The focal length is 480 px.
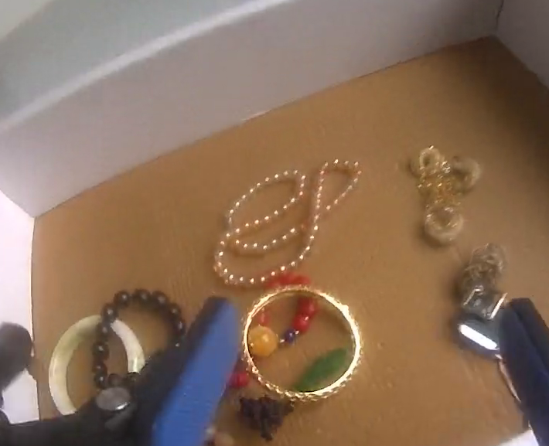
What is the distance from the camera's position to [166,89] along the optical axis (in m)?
0.32

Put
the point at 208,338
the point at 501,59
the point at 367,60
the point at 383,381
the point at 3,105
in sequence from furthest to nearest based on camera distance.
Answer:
the point at 3,105 > the point at 367,60 > the point at 501,59 > the point at 383,381 > the point at 208,338

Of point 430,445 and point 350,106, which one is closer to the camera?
point 430,445

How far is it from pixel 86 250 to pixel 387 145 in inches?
7.82

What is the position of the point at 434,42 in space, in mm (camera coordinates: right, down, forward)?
(113, -130, 312)

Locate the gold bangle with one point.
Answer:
(303, 349)

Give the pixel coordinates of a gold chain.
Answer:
[442,199]

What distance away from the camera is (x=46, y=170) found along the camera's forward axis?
1.106 ft

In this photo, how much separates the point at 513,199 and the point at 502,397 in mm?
105

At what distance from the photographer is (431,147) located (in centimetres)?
25.9

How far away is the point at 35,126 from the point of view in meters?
0.31

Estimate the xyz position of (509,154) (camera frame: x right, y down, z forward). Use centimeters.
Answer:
(13.0, -3.8, 24.2)

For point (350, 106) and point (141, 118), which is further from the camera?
point (141, 118)

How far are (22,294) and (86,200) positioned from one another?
85 millimetres

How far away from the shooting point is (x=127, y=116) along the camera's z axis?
0.33 meters

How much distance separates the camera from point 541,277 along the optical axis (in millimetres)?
200

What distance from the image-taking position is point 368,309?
22.0cm

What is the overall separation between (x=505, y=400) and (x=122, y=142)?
298 millimetres

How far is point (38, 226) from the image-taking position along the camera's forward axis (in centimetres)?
32.6

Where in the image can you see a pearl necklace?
(284, 222)
